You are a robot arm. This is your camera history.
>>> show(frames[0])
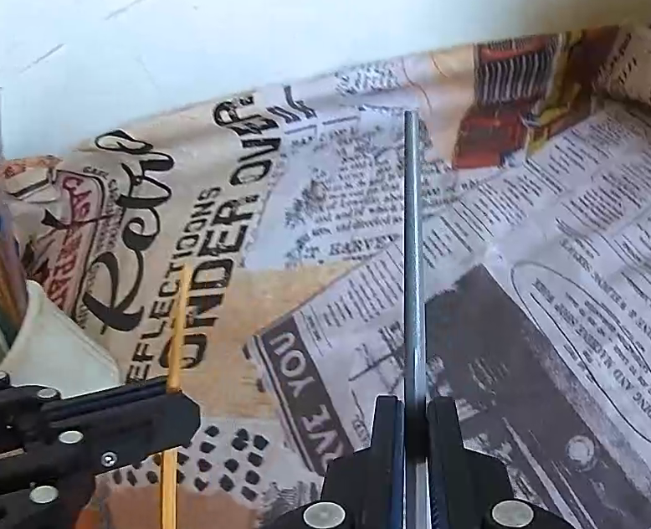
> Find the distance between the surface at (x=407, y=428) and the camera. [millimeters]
115
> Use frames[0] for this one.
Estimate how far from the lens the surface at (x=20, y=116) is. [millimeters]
508
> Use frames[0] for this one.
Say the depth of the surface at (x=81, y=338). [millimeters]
329
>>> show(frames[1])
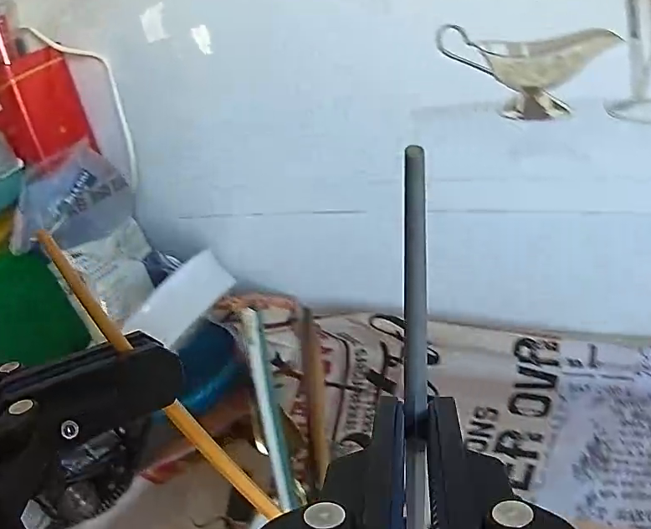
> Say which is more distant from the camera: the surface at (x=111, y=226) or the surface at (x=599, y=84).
surface at (x=111, y=226)
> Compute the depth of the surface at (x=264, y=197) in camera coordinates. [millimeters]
533
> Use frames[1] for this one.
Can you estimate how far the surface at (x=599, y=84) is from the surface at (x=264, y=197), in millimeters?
341
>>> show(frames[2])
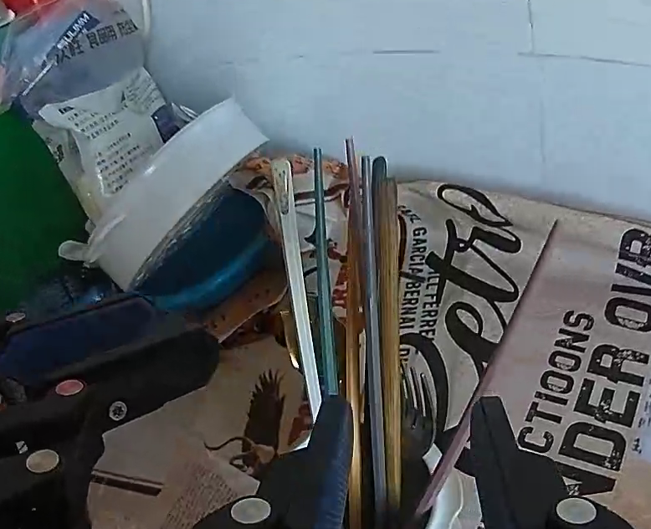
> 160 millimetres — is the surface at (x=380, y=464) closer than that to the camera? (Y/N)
N
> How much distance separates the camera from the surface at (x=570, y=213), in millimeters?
340
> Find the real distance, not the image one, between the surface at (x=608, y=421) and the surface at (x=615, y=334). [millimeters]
72
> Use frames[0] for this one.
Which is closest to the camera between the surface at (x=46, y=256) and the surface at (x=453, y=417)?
surface at (x=453, y=417)
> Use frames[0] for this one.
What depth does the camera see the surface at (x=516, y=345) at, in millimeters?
248
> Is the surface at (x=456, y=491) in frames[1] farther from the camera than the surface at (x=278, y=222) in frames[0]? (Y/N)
N
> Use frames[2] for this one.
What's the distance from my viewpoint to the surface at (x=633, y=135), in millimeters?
296
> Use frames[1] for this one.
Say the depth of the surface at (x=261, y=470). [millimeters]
478
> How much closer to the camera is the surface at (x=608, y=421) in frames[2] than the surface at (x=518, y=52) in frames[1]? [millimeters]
44
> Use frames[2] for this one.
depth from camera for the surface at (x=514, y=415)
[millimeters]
315
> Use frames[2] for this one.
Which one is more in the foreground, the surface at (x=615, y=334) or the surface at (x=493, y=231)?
surface at (x=615, y=334)
